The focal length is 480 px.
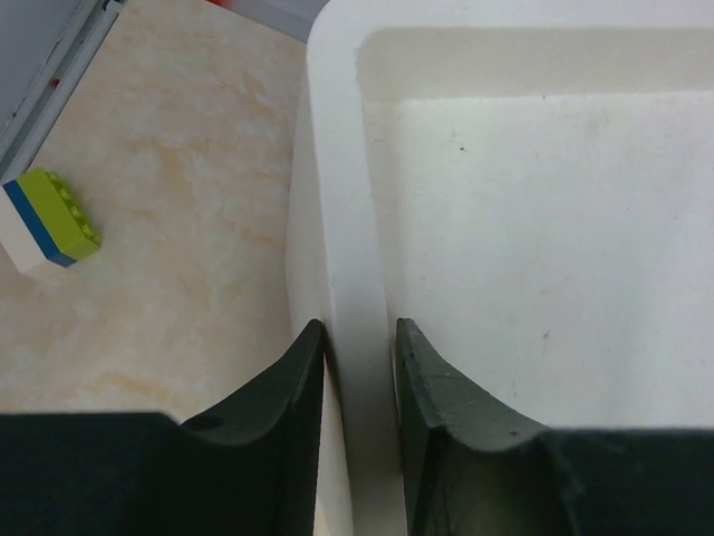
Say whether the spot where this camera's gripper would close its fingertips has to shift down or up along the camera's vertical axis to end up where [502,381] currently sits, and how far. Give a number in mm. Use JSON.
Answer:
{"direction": "down", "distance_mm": 21}

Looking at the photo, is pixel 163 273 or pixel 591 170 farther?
pixel 163 273

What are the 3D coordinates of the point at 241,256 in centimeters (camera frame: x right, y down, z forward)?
(-9.3, -0.9, 39.0)

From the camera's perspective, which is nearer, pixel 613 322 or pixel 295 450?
pixel 295 450

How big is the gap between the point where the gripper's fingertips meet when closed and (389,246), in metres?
0.038

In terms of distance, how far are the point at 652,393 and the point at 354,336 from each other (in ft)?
0.426

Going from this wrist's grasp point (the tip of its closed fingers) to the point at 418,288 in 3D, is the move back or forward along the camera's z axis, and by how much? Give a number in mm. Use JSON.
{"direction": "forward", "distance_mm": 23}

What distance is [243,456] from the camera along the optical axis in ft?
0.146

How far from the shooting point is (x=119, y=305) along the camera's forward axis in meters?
0.368

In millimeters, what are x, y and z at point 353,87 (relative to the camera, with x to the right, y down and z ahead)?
(-1, -53, 143)

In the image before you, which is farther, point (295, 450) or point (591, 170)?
point (591, 170)

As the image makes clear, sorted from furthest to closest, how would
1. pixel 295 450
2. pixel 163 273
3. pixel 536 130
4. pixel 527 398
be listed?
pixel 163 273, pixel 536 130, pixel 527 398, pixel 295 450

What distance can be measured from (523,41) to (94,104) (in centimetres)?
36.3

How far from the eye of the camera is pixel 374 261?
5.25 inches

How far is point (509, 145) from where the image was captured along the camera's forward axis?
190 millimetres

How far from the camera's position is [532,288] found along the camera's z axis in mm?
181

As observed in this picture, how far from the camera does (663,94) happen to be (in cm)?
20.7

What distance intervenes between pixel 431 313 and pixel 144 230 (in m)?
0.290

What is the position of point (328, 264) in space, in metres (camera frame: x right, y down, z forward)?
(-0.008, -0.001, 0.132)

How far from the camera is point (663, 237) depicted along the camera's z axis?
195 millimetres

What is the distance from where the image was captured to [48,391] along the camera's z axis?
0.349 metres

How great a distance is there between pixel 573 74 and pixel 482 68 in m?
0.040

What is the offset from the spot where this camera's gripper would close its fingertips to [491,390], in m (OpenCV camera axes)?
(0.045, 0.024, 0.019)

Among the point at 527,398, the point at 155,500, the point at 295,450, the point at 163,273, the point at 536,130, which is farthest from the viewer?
the point at 163,273

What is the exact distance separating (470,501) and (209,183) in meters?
0.380

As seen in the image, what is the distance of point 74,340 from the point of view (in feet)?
1.176

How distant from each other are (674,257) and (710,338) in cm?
3.6
